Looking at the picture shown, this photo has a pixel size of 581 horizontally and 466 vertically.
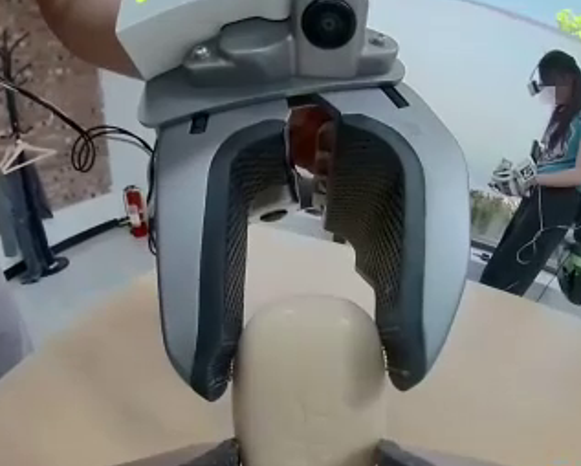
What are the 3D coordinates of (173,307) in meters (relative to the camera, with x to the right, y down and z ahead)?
(-0.039, 0.023, 0.086)

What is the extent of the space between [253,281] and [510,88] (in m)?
2.066

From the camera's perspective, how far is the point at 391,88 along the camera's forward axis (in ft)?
0.385

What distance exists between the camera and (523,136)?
4.963ft

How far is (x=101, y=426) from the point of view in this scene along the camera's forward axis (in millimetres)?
183

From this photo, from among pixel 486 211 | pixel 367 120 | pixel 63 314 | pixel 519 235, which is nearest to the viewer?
pixel 367 120

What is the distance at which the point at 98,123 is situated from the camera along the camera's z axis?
2292 mm

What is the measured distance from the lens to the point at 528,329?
0.343 metres

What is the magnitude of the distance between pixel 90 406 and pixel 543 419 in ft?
1.602

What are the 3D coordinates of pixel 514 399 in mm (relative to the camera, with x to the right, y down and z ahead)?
(261, 177, 223)

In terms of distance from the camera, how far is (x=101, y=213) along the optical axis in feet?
7.961

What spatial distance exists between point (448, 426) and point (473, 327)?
0.628ft

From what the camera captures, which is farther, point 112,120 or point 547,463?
point 112,120

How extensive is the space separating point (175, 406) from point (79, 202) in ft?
8.843

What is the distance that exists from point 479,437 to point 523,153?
206.7cm

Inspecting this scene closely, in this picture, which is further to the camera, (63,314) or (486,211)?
(486,211)

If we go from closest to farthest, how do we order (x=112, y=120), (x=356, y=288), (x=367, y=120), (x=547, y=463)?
(x=367, y=120) → (x=547, y=463) → (x=356, y=288) → (x=112, y=120)

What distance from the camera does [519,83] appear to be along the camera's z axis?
143.3 cm

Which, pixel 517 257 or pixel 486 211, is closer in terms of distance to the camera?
pixel 517 257

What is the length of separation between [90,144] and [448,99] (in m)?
2.804

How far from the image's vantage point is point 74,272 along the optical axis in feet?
5.967

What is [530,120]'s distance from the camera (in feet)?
4.805

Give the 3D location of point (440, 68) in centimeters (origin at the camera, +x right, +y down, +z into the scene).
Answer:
(92.6, -110.7, 161.8)
